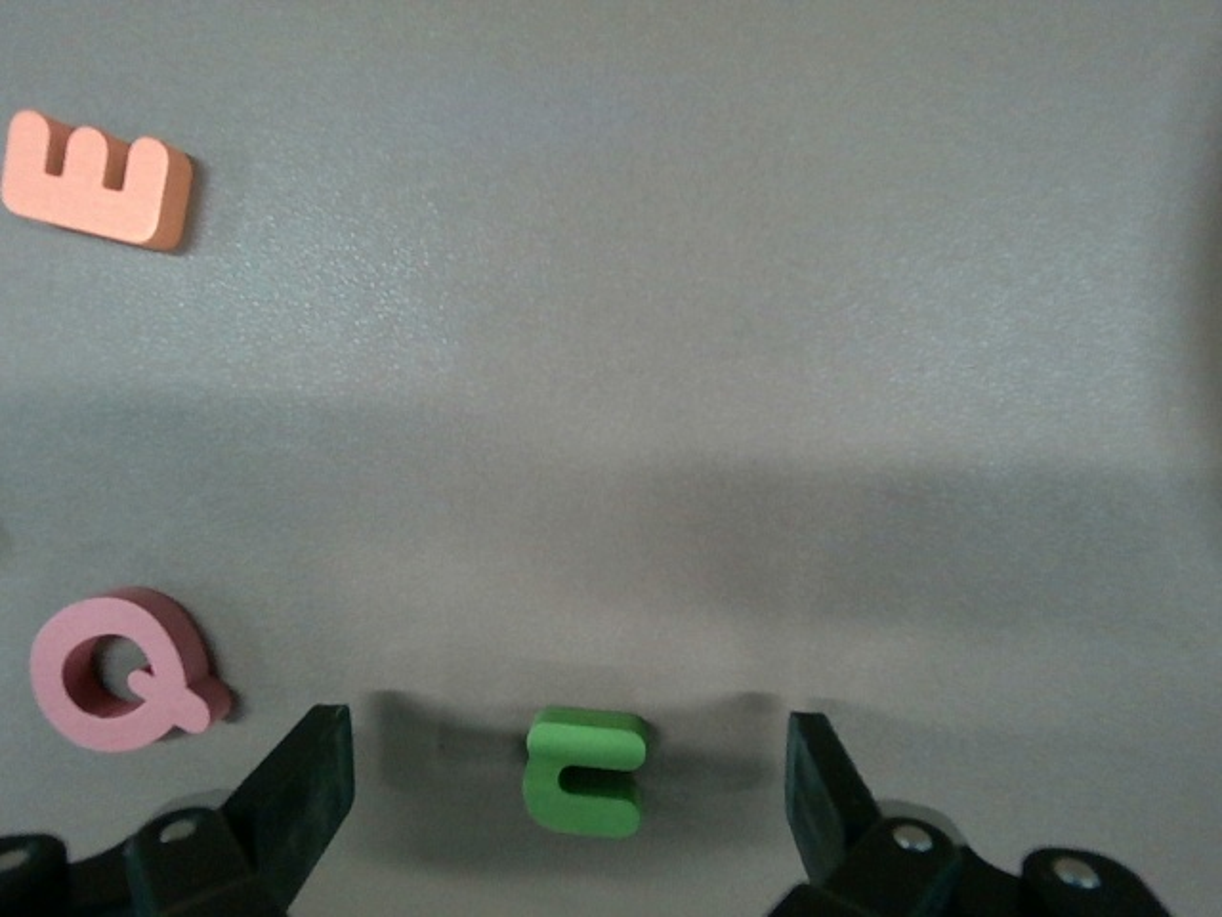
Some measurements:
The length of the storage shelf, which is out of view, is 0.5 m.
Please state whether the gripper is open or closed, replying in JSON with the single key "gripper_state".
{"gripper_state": "open"}
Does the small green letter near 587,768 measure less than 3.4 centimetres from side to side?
yes
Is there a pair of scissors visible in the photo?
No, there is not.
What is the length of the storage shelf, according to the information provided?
The storage shelf is 0.5 m long.
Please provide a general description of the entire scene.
Three colourful letter-shaped pieces rest on a plain grey surface: an orange one at the upper left, a pink one at the lower left and a green one near the bottom centre. Two black gripper fingers extend into view from the bottom edge, and soft shadows and reflections fall across the surface.
